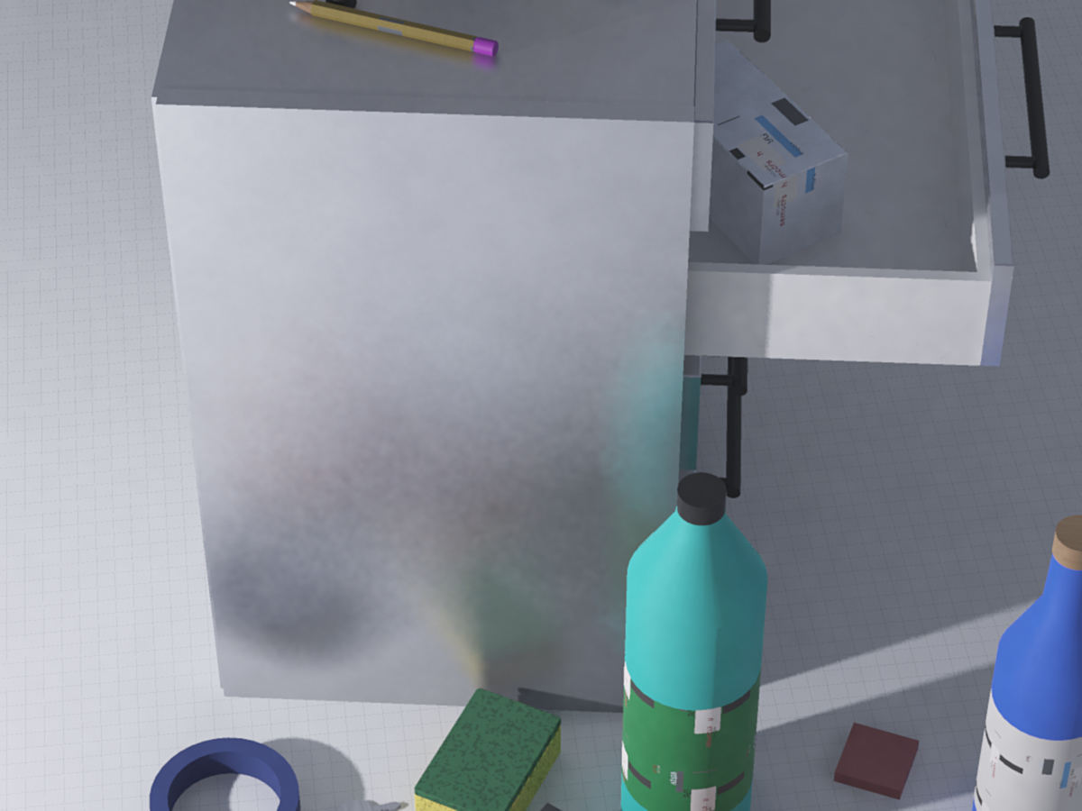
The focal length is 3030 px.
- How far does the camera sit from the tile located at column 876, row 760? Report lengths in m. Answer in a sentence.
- The range from the camera to the tile located at column 876, row 760 is 2.07 metres.
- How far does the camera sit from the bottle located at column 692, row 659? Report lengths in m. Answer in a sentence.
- The range from the camera to the bottle located at column 692, row 659 is 1.88 metres.
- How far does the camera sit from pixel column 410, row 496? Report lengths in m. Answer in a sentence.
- The range from the camera to pixel column 410, row 496 is 1.97 metres.
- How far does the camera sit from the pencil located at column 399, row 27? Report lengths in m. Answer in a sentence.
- The range from the camera to the pencil located at column 399, row 27 is 1.79 metres.
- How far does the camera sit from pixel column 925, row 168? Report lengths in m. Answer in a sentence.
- The range from the camera to pixel column 925, row 168 is 2.03 metres.
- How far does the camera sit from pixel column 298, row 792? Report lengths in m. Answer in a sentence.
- The range from the camera to pixel column 298, row 792 is 2.04 metres.
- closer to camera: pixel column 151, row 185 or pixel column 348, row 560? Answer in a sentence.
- Looking at pixel column 151, row 185 and pixel column 348, row 560, what sits nearer the lens is pixel column 348, row 560.
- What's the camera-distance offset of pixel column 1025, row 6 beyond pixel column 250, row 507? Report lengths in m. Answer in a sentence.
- The additional distance from the camera to pixel column 1025, row 6, beyond pixel column 250, row 507, is 0.70 metres.
